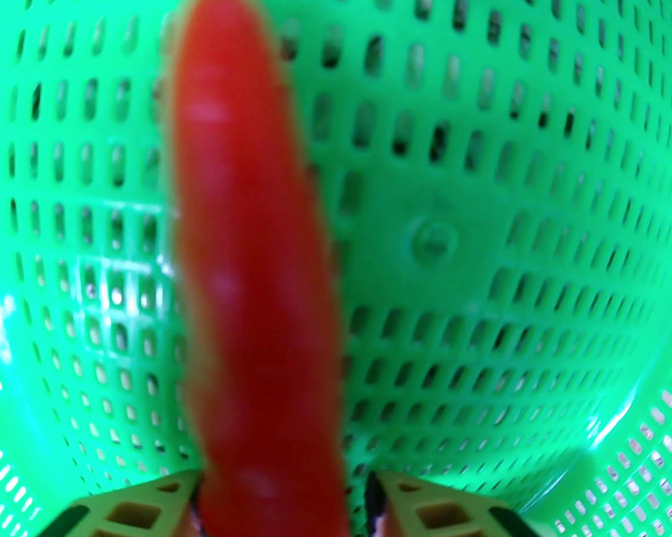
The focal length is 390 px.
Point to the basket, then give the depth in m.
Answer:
(477, 259), 0.071 m

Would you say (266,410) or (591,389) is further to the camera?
(591,389)

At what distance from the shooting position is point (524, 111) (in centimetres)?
6.0

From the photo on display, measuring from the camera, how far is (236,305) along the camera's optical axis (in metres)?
0.059

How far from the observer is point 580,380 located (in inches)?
3.56

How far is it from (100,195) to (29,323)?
41 mm

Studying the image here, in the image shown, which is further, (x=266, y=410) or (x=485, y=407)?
(x=485, y=407)

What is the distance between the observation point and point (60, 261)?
0.062 meters

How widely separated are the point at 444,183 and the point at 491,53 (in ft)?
0.084

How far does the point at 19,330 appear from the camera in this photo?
0.221 ft

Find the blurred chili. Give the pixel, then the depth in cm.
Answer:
(253,293), 5.9 cm

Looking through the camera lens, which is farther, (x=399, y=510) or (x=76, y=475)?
(x=76, y=475)

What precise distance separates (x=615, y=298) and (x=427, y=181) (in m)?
0.065

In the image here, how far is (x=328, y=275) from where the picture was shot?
65 millimetres

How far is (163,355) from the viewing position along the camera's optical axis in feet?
0.231

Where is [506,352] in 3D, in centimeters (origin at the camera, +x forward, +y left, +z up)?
(8.2, -4.0, -1.9)

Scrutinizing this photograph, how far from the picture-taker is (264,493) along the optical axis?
2.66 inches

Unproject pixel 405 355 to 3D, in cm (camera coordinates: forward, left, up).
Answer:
(7.8, -1.5, -1.8)

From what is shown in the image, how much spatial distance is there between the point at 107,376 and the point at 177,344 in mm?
24
